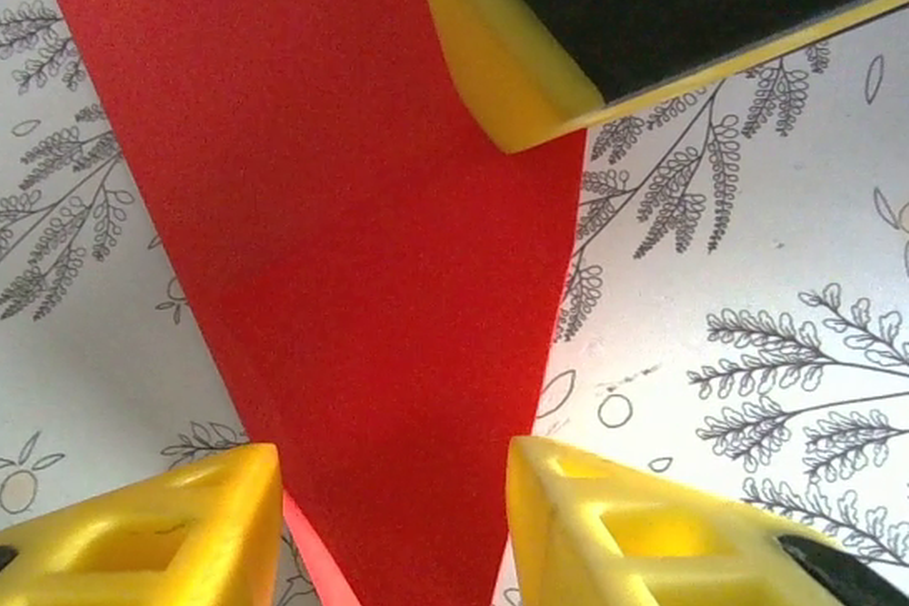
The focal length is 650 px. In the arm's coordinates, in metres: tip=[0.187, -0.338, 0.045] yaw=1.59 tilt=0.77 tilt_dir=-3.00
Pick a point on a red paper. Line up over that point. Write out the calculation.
Red paper: at (370, 262)
Spot straight below the gripper: (411, 467)
Gap right in the image ≈ -0.007 m
Gap up in the image ≈ 0.039 m
Image right, in the arm's axes = (cos(yaw), sin(yaw)) = (cos(1.59), sin(1.59)) = (-0.019, 1.000)
Image up, in the arm's axes = (-sin(yaw), cos(yaw)) = (-1.000, -0.019)
Move = gap right × image right + gap up × image up = -0.007 × (-0.019, 1.000) + 0.039 × (-1.000, -0.019) = (-0.039, -0.008) m
Goal = tip + move = (0.187, -0.338) + (-0.039, -0.008) = (0.148, -0.346) m
Distance to move = √((-0.039)² + (-0.008)²) = 0.040 m
Already lined up (within 0.02 m)? 0.040 ≥ 0.02, so no
